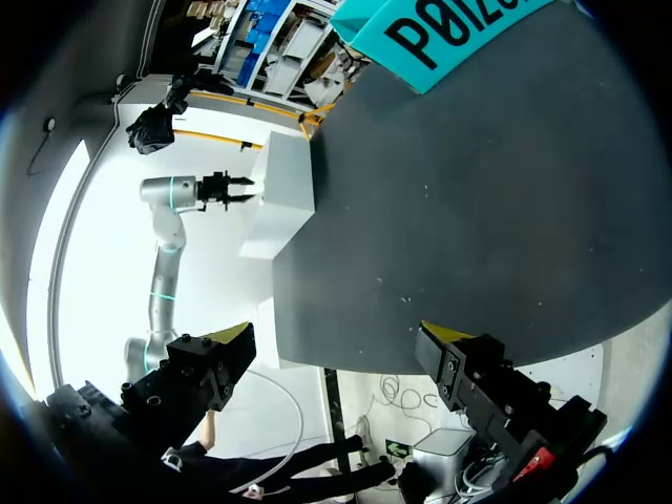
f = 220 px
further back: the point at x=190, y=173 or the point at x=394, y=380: the point at x=190, y=173
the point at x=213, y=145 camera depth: 1.65 m
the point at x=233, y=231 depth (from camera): 1.62 m
